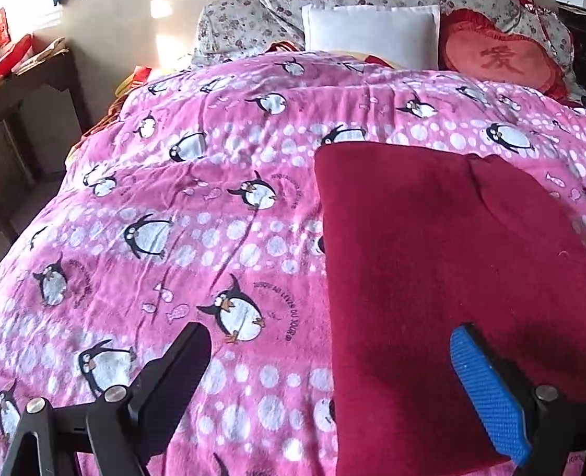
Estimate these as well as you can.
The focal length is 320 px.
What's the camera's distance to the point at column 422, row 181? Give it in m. 0.21
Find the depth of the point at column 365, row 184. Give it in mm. 222
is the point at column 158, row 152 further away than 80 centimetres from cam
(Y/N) N.
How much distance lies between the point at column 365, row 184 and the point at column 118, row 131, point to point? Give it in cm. 42
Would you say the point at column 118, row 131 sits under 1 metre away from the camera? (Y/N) Y.
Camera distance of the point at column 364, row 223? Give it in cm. 20
